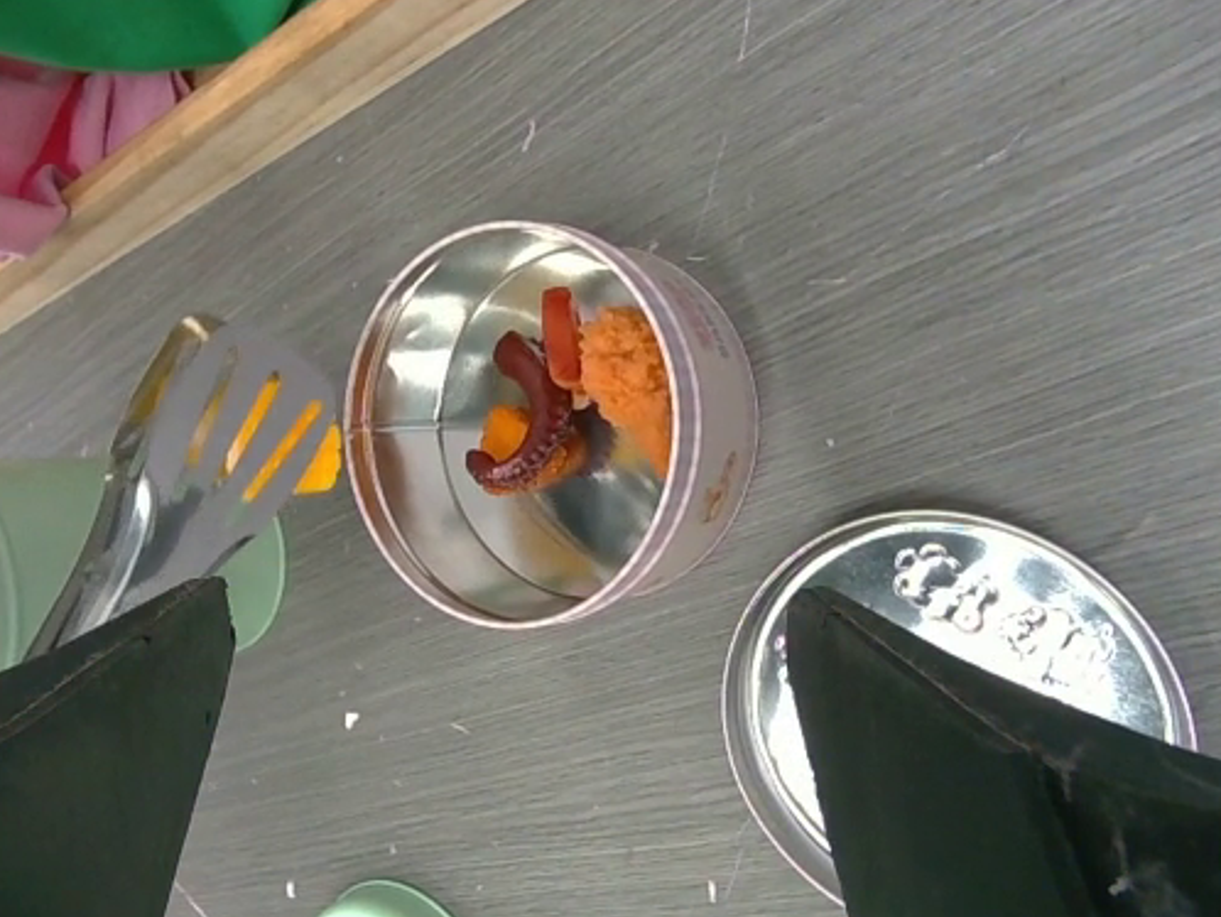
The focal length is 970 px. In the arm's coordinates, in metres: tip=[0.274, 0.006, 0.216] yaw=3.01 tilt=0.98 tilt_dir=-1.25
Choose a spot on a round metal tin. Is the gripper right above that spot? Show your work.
Round metal tin: at (986, 589)
Going straight down, the gripper lands at: (849, 528)
Gap right in the picture ≈ 0.042 m
Gap up in the picture ≈ -0.018 m
Picture right, in the arm's axes = (cos(yaw), sin(yaw)) = (cos(3.01), sin(3.01)) = (-0.991, 0.131)
Picture up, in the arm's axes = (-sin(yaw), cos(yaw)) = (-0.131, -0.991)
Move = gap right × picture right + gap up × picture up = 0.042 × (-0.991, 0.131) + (-0.018) × (-0.131, -0.991) = (-0.039, 0.023) m
Goal = tip + move = (0.274, 0.006) + (-0.039, 0.023) = (0.235, 0.029) m
Distance to move = √((-0.039)² + 0.023²) = 0.045 m
Lined up (within 0.02 m)? 0.045 ≥ 0.02, so no
